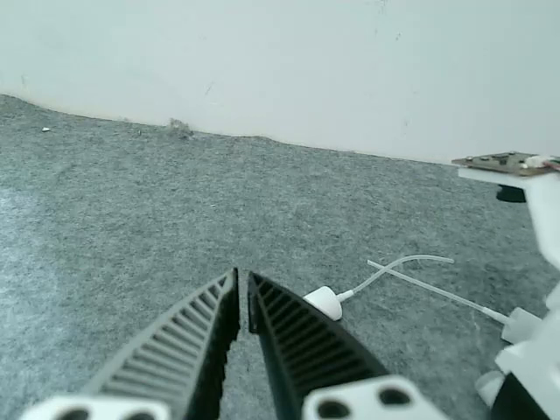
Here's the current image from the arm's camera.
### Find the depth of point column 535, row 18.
About 14.1 in.

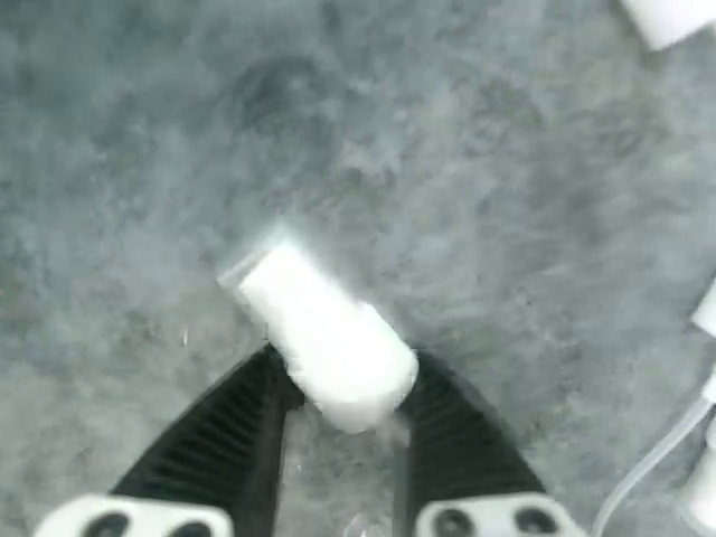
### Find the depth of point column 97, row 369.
About 4.8 in.

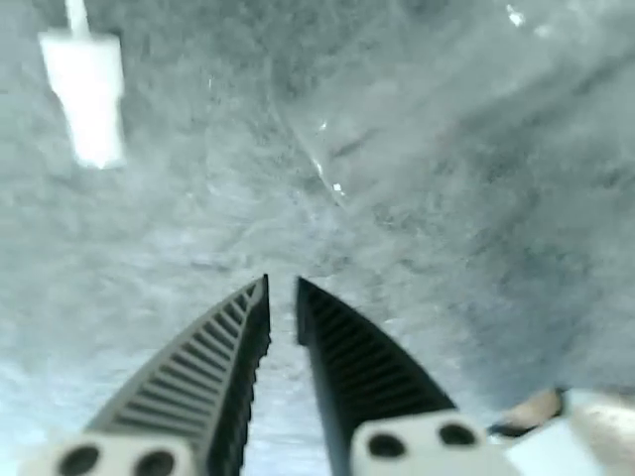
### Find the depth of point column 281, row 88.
About 5.7 in.

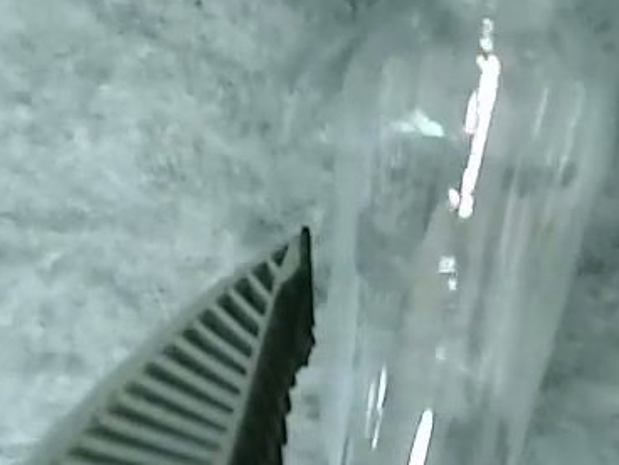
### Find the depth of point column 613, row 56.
About 5.2 in.

